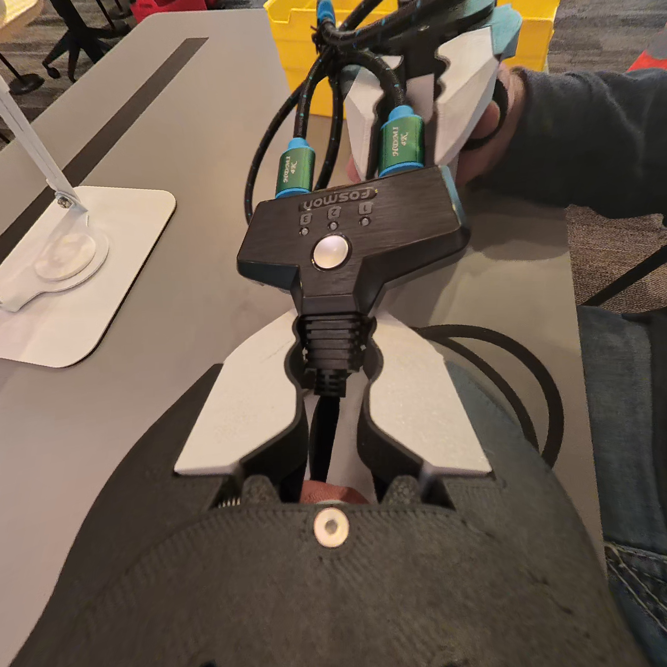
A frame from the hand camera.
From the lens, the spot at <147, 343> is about 26 cm away.
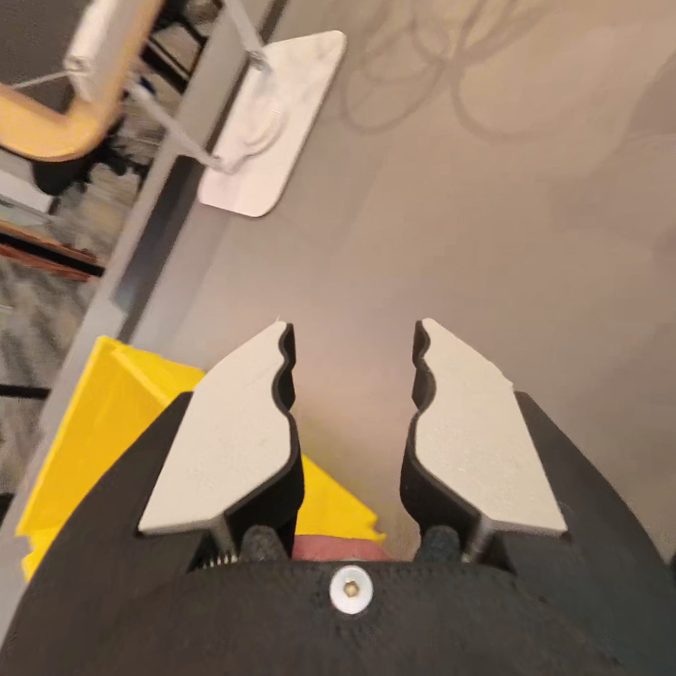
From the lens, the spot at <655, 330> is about 18 cm away.
